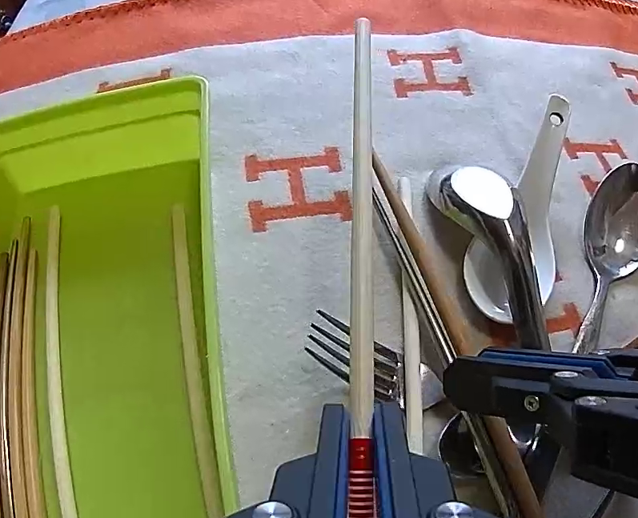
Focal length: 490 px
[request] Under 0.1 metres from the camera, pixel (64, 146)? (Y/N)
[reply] N
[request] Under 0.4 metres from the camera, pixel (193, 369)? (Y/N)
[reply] Y
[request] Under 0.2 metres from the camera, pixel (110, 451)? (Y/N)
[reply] Y
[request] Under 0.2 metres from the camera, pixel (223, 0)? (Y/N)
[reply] N
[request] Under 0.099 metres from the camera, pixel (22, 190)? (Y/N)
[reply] N
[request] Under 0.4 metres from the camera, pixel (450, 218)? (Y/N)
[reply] Y
